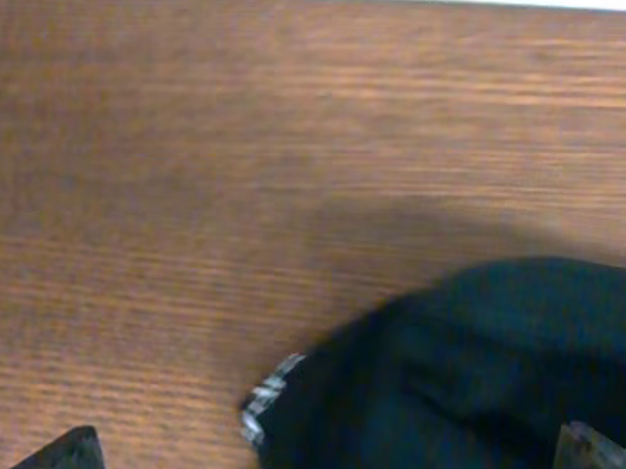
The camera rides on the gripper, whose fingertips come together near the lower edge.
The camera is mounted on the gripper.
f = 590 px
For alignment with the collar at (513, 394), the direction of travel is right.
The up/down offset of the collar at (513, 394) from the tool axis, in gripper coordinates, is 2.4 centimetres down.
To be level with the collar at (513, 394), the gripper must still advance 4.4 centimetres.
